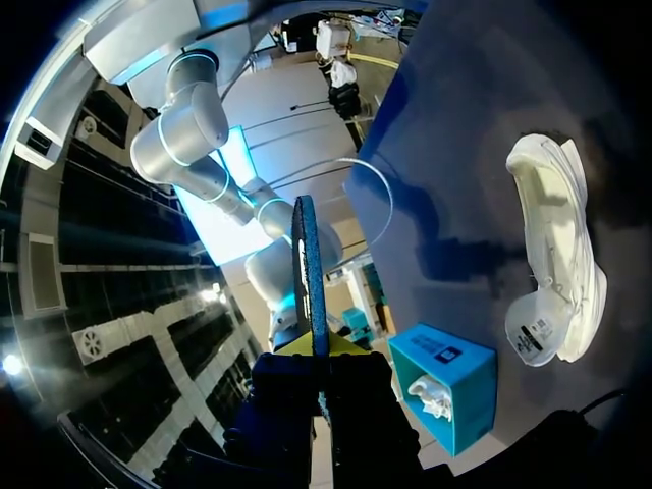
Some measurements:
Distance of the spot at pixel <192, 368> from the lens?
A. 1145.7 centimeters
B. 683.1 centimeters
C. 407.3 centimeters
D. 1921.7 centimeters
C. 407.3 centimeters
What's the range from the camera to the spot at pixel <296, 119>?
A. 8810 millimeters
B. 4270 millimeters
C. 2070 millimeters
C. 2070 millimeters
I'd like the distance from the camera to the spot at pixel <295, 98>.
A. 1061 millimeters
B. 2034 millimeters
B. 2034 millimeters
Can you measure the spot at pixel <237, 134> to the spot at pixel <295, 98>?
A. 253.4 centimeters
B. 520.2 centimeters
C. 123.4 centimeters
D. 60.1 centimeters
C. 123.4 centimeters
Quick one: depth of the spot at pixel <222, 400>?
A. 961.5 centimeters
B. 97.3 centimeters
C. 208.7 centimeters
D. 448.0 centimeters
D. 448.0 centimeters
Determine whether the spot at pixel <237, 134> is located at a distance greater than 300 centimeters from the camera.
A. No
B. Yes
A. No
